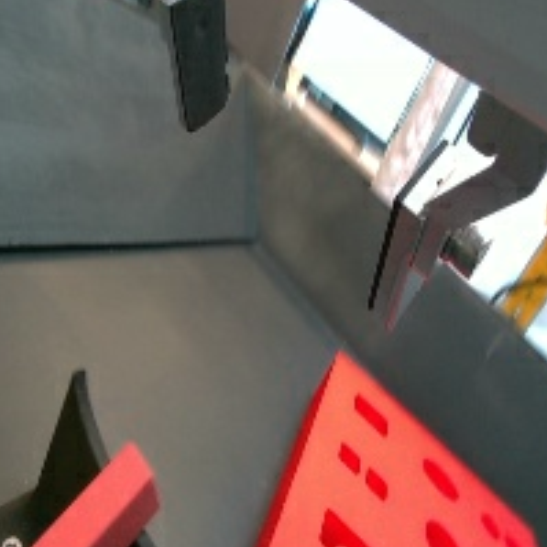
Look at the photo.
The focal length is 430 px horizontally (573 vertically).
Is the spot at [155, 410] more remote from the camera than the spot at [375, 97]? no
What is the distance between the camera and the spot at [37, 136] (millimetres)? 373
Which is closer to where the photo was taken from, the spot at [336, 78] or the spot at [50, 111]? spot at [50, 111]
